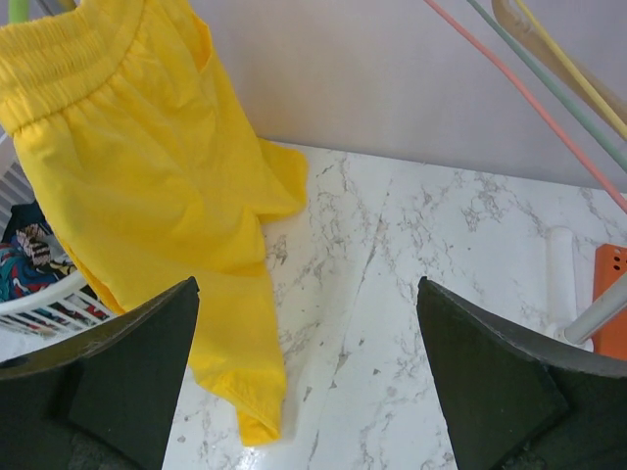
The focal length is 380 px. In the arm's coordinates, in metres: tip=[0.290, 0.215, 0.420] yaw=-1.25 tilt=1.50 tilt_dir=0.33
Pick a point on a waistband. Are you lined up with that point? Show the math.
Waistband: at (57, 58)
Where the gripper would land, going straight down: (355, 444)
Offset right in the picture ≈ -0.154 m
Offset up in the picture ≈ 0.161 m
Picture right, in the arm's axes = (cos(yaw), sin(yaw)) = (cos(-1.25), sin(-1.25)) = (0.315, -0.949)
Picture up, in the arm's axes = (-sin(yaw), cos(yaw)) = (0.949, 0.315)
Move = offset right × picture right + offset up × picture up = -0.154 × (0.315, -0.949) + 0.161 × (0.949, 0.315) = (0.104, 0.197) m
New position = tip + move = (0.290, 0.215) + (0.104, 0.197) = (0.394, 0.412) m
Distance to move = √(0.104² + 0.197²) = 0.223 m
Lined up (within 0.02 m)? 0.223 ≥ 0.02, so no
